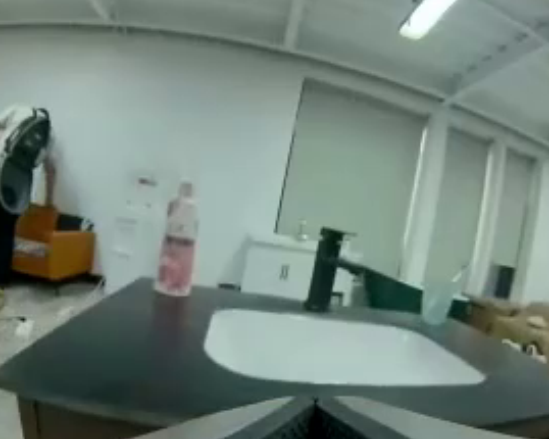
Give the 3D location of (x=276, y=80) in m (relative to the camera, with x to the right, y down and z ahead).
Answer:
(0.007, -1.438, 3.074)

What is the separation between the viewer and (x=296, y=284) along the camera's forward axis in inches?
101.22

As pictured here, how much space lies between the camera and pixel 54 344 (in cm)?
29.5

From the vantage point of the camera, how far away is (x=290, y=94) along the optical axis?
3.090m

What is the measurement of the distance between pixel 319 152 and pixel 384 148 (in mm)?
742

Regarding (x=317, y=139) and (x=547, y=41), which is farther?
(x=317, y=139)

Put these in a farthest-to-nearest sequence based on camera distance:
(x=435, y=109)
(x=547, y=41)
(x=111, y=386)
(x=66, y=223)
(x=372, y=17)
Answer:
(x=435, y=109)
(x=66, y=223)
(x=372, y=17)
(x=547, y=41)
(x=111, y=386)

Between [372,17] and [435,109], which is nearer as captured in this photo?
[372,17]

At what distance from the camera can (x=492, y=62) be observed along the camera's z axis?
228.9 centimetres

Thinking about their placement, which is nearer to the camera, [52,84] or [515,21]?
[515,21]

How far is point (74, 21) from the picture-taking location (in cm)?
279.0

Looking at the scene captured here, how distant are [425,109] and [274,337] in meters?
3.507

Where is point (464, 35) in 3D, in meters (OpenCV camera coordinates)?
(1.608, -1.647, 2.212)

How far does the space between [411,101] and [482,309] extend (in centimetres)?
235.8

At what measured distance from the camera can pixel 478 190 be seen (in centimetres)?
327.6

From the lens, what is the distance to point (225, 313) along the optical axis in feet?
1.785

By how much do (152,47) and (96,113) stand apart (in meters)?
0.881

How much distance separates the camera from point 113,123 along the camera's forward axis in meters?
2.950

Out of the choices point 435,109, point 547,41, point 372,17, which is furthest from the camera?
point 435,109

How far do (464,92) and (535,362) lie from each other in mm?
3173

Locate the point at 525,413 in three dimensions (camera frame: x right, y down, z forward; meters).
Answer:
(0.306, 0.235, 0.263)

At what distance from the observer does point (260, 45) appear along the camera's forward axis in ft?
9.544

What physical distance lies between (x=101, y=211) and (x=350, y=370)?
315.8 cm
